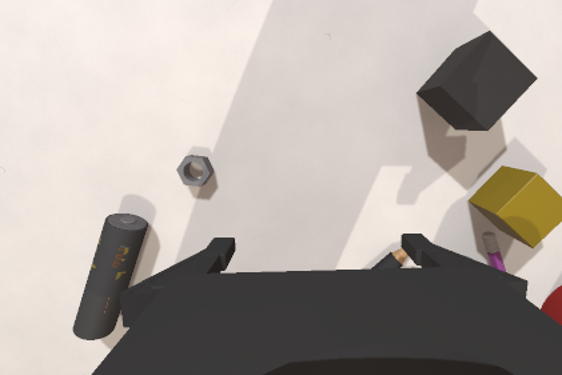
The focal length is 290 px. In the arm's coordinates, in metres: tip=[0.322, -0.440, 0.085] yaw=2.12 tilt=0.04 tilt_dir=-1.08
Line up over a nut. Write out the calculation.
Nut: at (190, 176)
Going straight down, the gripper lands at: (317, 224)
Gap right in the picture ≈ -0.072 m
Gap up in the picture ≈ 0.029 m
Picture right, in the arm's axes = (cos(yaw), sin(yaw)) = (cos(2.12), sin(2.12)) = (-0.522, 0.853)
Picture up, in the arm's axes = (-sin(yaw), cos(yaw)) = (-0.853, -0.522)
Move = gap right × picture right + gap up × picture up = -0.072 × (-0.522, 0.853) + 0.029 × (-0.853, -0.522) = (0.013, -0.077) m
Target = tip + move = (0.322, -0.440) + (0.013, -0.077) = (0.335, -0.517) m
Length of the move = √(0.013² + (-0.077)²) = 0.078 m
Lined up before moving (within 0.02 m)? 0.078 ≥ 0.02, so no
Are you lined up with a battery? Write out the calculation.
Battery: at (110, 275)
Going straight down, the gripper lands at: (317, 224)
Gap right in the picture ≈ -0.113 m
Gap up in the picture ≈ -0.021 m
Picture right, in the arm's axes = (cos(yaw), sin(yaw)) = (cos(2.12), sin(2.12)) = (-0.522, 0.853)
Picture up, in the arm's axes = (-sin(yaw), cos(yaw)) = (-0.853, -0.522)
Move = gap right × picture right + gap up × picture up = -0.113 × (-0.522, 0.853) + (-0.021) × (-0.853, -0.522) = (0.077, -0.085) m
Target = tip + move = (0.322, -0.440) + (0.077, -0.085) = (0.399, -0.525) m
Length of the move = √(0.077² + (-0.085)²) = 0.115 m
Lined up (within 0.02 m)? 0.115 ≥ 0.02, so no
